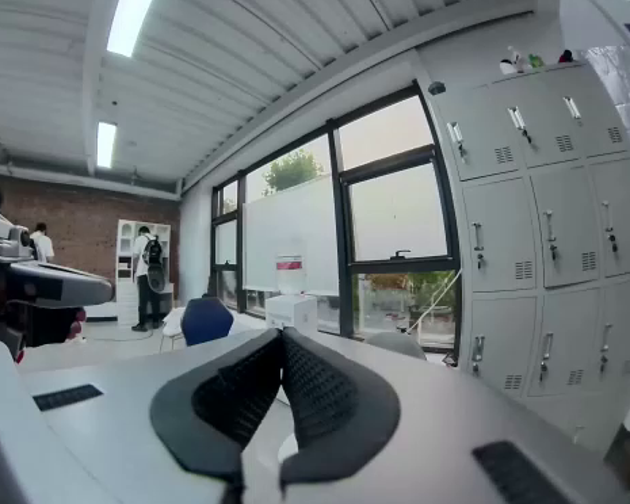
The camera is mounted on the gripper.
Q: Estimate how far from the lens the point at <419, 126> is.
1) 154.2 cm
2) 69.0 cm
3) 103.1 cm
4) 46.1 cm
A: 1
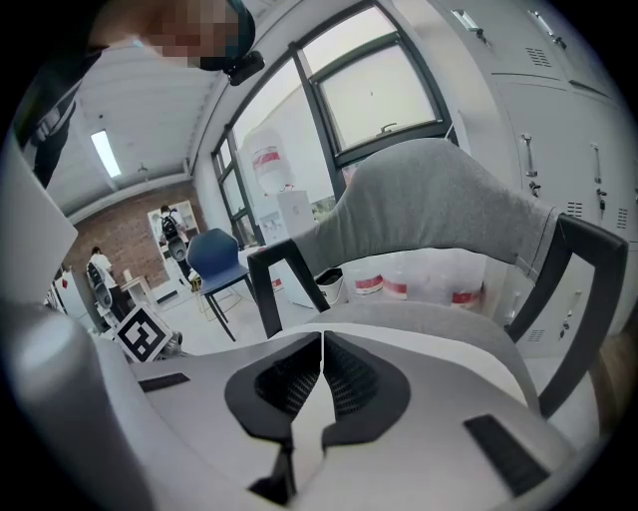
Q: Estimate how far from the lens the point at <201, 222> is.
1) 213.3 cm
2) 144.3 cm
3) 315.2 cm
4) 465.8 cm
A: 3
